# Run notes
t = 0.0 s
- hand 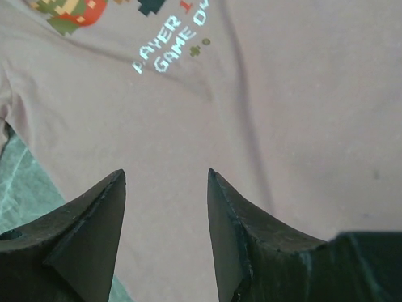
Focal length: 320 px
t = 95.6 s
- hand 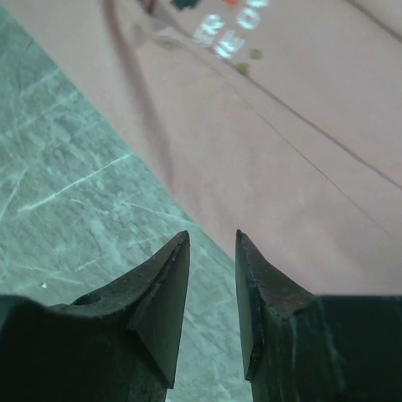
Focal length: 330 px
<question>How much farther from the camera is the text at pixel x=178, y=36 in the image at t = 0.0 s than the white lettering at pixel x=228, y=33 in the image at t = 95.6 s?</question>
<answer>6.0 centimeters</answer>
